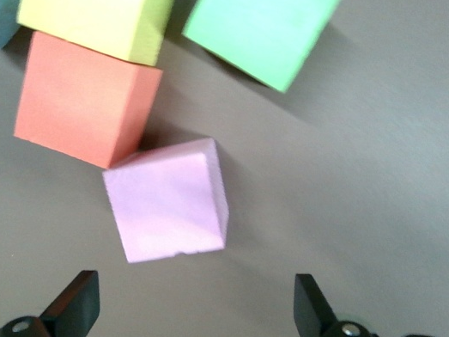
Question: If a pan meant to centre the salmon-coloured block near (87, 102) went the wrong way, which edge of the view would the salmon-coloured block near (87, 102) drift toward, left or right?
Answer: left

Question: To move the salmon-coloured block near (87, 102) to the centre of the picture, should it be slid right or left?
Answer: right

Question: A crop window is centered on the green foam cube near (263, 8). To re-center it on the purple block near (166, 191), which way should it slide, right or left?
Answer: left

Question: Which direction should the green foam cube near (263, 8) be nudged, right or left, to bring it sideways toward the purple block near (166, 191) in the picture?
Answer: left

